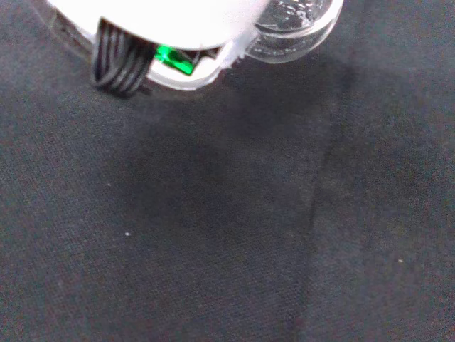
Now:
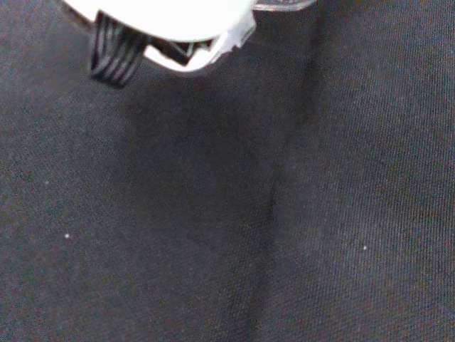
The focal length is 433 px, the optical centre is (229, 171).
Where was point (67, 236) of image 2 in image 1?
[123, 235]
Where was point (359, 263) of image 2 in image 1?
[395, 275]
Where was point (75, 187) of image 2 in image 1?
[130, 191]
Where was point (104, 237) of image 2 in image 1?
[157, 238]
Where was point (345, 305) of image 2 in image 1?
[382, 312]
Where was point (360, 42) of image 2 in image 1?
[392, 70]
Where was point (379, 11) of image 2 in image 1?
[409, 43]
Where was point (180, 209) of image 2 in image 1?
[227, 216]
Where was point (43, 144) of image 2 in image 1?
[100, 151]
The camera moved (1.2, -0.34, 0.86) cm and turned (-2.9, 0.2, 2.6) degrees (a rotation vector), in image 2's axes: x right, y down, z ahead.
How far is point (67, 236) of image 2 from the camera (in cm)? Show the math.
Match in image 1: (123, 235)
Lens distortion: small
Without the rotation = (123, 235) rotated by (2.9, -0.2, -2.6) degrees = (125, 218)
Parallax in x = 125 − 67 = 58 px
Pixels from centre = 125 − 229 = -104 px
Depth = (focal length × move right − pixels from centre × move ahead) / parallax = (433 × 1.2 − (-104) × 0.86) / 58 = (519.6 − (-89.44)) / 58 = 609.04 / 58 = 10.5 cm
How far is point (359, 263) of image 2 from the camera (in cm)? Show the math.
Match in image 1: (395, 275)
Lens distortion: small
Without the rotation = (395, 275) rotated by (2.9, -0.2, -2.6) degrees = (396, 244)
Parallax in x = 396 − 359 = 37 px
Pixels from centre = 396 − 229 = 167 px
Depth = (focal length × move right − pixels from centre × move ahead) / parallax = (433 × 1.2 − 167 × 0.86) / 37 = (519.6 − 143.62) / 37 = 375.98 / 37 = 10.2 cm
